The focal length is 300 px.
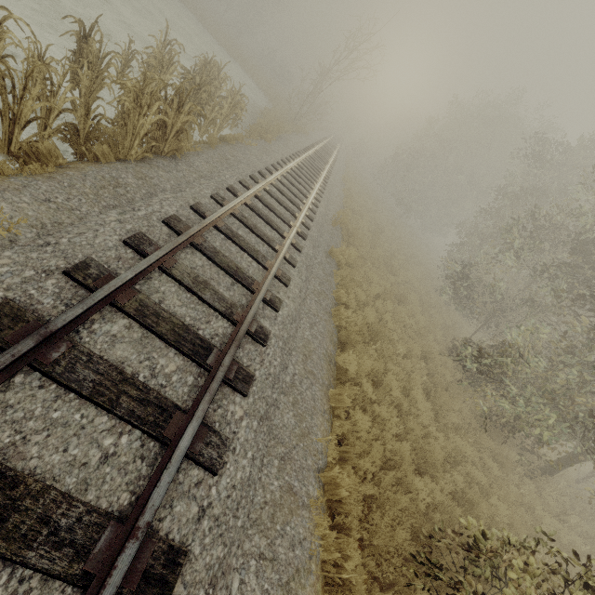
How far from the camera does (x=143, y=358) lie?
3.23 metres

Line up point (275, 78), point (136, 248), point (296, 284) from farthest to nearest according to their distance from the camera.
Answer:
point (275, 78) → point (296, 284) → point (136, 248)

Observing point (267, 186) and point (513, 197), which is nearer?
point (267, 186)

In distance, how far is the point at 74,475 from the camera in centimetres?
228

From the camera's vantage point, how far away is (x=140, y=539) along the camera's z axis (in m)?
2.12

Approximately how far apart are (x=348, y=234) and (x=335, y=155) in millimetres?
18777

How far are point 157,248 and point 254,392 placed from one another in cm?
251

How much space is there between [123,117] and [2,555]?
7305 mm

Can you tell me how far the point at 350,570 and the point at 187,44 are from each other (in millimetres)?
27764

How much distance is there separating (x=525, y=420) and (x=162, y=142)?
1288cm

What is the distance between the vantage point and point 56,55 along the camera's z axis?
7.84 m

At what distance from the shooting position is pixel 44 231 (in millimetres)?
3578

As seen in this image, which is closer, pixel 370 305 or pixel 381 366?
pixel 381 366

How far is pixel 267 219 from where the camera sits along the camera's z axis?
7.82 meters

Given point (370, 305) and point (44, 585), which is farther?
point (370, 305)

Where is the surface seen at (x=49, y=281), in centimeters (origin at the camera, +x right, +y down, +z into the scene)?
(-257, -17, 309)

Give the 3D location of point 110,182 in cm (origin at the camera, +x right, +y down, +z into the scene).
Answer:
(-310, -190, 492)

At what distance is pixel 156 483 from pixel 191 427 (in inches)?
21.2

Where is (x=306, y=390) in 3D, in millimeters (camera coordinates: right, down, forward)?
(145, 1536, 4891)

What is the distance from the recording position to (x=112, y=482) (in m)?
2.39

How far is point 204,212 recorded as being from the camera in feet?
19.4

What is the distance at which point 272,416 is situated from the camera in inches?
160

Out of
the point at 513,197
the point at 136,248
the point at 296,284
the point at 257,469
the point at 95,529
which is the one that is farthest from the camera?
the point at 513,197
